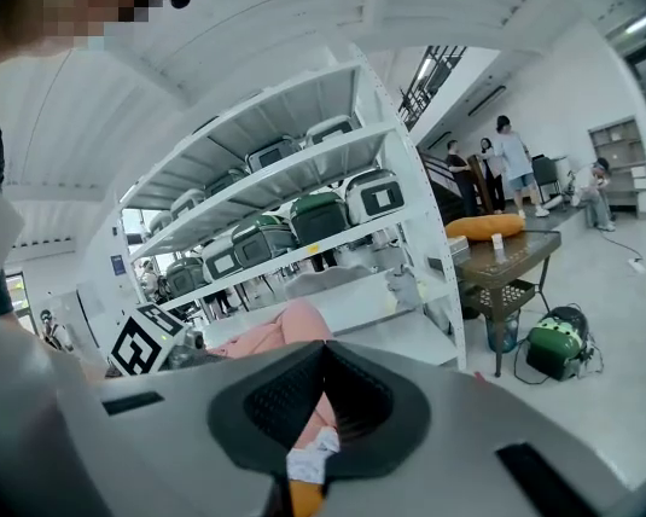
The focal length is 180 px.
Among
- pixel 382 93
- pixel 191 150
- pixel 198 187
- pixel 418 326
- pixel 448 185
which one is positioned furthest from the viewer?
pixel 448 185

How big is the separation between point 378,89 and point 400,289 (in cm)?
99.2

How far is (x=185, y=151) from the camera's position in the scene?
855mm

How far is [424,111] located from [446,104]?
0.95 metres

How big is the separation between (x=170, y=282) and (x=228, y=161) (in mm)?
992

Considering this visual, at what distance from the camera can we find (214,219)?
1.15 metres

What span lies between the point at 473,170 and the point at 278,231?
409.2 cm

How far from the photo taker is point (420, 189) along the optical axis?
743 millimetres

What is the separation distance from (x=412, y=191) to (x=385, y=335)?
1.04m

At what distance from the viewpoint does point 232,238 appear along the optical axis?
0.98m

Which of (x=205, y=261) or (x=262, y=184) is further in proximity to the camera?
(x=205, y=261)

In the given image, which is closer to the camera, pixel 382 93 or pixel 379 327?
pixel 382 93

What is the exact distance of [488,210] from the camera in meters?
2.79

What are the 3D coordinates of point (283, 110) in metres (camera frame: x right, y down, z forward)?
(-0.248, -0.897, 0.910)

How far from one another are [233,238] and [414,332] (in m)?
1.36

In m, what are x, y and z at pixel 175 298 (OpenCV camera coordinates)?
(-0.963, 0.269, 0.999)

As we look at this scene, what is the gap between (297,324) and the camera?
0.56 m

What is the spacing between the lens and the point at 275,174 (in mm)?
803

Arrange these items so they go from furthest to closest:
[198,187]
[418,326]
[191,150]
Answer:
[198,187] → [418,326] → [191,150]

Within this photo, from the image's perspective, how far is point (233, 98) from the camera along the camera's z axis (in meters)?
1.31

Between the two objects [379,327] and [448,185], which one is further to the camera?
[448,185]

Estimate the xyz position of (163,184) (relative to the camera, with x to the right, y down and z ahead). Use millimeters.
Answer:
(-1188, -542, 1047)

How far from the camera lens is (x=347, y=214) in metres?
0.97
